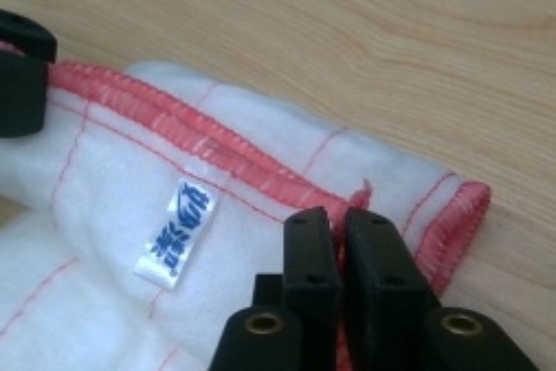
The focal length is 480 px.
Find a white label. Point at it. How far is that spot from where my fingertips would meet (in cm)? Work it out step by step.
Where the fingertips would meet: at (324, 255), depth ≈ 11.2 cm
White label: at (176, 233), depth ≈ 12.7 cm
Forward = object depth - fingertip depth = 12.7 - 11.2 = 1.5 cm
Right of the fingertips ≈ -3.8 cm
Down from the fingertips ≈ -0.5 cm
Total distance = √(forward² + right² + down²) = √(1.5² + (-3.8)² + (-0.5)²) = 4.1 cm
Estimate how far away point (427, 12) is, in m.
0.196
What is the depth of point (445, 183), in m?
0.133
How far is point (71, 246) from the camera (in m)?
0.146
